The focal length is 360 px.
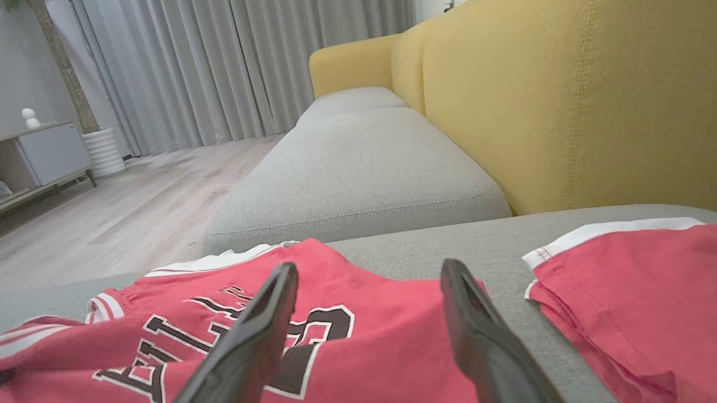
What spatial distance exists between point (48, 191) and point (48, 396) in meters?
3.264

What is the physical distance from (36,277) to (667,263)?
1886 millimetres

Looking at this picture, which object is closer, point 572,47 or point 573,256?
point 573,256

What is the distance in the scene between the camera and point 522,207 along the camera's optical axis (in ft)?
2.089

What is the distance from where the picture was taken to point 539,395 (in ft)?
0.197

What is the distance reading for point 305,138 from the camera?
1.128 metres

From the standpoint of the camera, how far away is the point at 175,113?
3611 mm

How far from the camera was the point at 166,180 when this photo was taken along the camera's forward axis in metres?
2.566

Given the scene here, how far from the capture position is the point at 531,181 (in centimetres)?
60.2

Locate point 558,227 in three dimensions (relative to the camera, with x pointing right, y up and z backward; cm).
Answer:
(21.5, -2.7, -38.3)

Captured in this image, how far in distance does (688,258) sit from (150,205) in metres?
2.275

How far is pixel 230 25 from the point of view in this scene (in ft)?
11.094

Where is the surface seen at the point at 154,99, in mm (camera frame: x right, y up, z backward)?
(-1942, 965, -3565)

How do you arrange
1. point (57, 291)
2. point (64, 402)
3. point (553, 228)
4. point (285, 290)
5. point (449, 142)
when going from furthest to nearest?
point (449, 142), point (57, 291), point (553, 228), point (64, 402), point (285, 290)

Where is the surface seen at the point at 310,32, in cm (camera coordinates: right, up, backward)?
(-43.3, 150.1, -341.5)

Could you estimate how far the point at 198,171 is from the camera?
2.636 m

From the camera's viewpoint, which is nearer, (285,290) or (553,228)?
(285,290)

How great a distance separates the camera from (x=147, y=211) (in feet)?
6.327

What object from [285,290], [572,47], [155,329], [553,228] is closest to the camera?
[285,290]

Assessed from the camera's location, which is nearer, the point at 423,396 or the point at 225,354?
the point at 225,354

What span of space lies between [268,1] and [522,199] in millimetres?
3374

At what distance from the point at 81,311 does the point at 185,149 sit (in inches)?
145.39

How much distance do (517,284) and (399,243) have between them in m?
0.139
